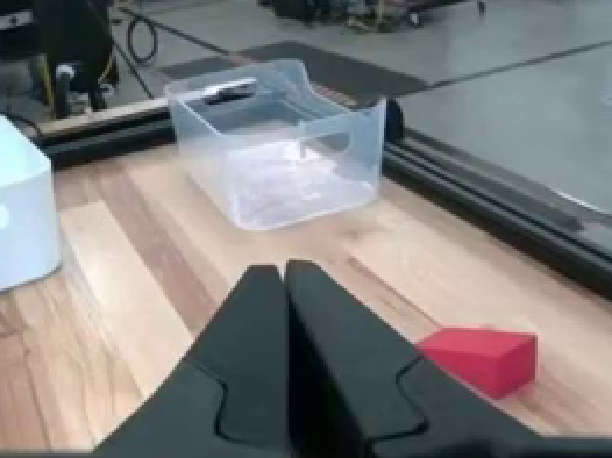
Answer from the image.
**Question:** Please tell me whether pixel <122, 180> or pixel <340, 428> is farther from the camera.
**Answer:** Pixel <122, 180>

**Question:** For pixel <350, 166> and pixel <406, 308>, which is farther from the camera?
**Answer:** Pixel <350, 166>

**Question:** Estimate the camera's range to pixel <77, 431>. Measure in millimetres.
**Answer:** Around 388 millimetres

**Question:** Tell me the distance from the viewpoint to pixel <380, 217>. Measure in millimetres.
**Answer:** Around 590 millimetres

**Question:** i need the depth for pixel <340, 182>
Measure in millimetres.
**Answer:** Around 594 millimetres

**Question:** How far from pixel <380, 217> is pixel <406, 308>, in millimetres?
**Answer:** Around 128 millimetres

